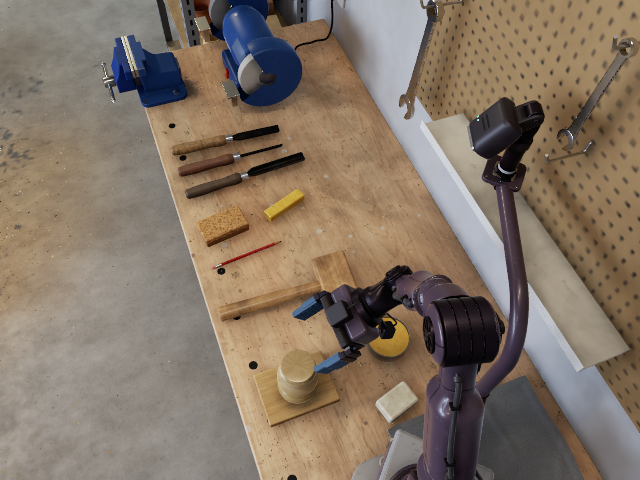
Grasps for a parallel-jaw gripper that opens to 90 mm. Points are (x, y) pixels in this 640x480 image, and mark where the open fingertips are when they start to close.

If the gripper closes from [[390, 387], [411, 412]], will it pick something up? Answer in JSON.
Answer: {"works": true}

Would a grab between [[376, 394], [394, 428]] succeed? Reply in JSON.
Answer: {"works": true}

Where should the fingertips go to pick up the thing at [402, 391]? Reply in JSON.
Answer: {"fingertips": [[385, 389], [408, 417]]}

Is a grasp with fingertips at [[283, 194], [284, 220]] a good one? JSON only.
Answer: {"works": true}

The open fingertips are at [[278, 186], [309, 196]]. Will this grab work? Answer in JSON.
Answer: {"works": false, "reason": "off_balance"}

